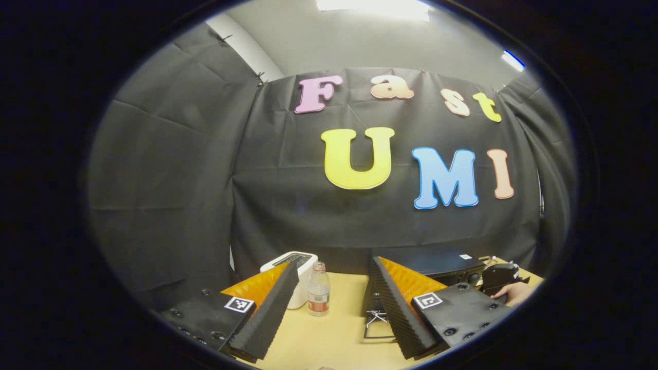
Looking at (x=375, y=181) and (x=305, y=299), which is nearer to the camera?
(x=305, y=299)

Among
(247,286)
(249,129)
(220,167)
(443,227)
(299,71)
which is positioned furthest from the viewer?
(299,71)

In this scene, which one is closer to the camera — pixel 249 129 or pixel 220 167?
pixel 220 167

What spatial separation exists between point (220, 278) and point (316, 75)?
1.558 m

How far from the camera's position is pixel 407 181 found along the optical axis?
2.202 ft

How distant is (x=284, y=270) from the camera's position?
125 millimetres

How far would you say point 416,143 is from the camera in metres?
0.687

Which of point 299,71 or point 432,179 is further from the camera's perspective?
point 299,71

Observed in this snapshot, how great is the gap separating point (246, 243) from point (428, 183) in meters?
0.967

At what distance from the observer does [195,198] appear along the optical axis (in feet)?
1.821

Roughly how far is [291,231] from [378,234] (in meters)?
0.403

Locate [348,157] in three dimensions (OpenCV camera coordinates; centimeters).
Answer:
(9.2, -16.7, 74.4)

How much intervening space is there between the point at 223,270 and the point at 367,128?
1091 millimetres

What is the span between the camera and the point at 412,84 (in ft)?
2.405

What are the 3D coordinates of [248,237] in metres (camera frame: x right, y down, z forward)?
(-0.423, 0.286, 0.758)

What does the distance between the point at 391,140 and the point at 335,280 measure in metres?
0.777

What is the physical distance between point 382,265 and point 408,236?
0.613 meters

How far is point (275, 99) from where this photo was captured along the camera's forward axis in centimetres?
91.6

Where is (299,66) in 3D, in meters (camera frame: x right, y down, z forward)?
(-0.438, -2.070, 1.760)

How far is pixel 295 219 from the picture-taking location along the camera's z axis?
749 mm

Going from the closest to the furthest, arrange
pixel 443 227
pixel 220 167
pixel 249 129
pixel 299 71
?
1. pixel 443 227
2. pixel 220 167
3. pixel 249 129
4. pixel 299 71

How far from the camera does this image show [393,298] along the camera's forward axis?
76mm

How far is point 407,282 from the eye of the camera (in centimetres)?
9.0
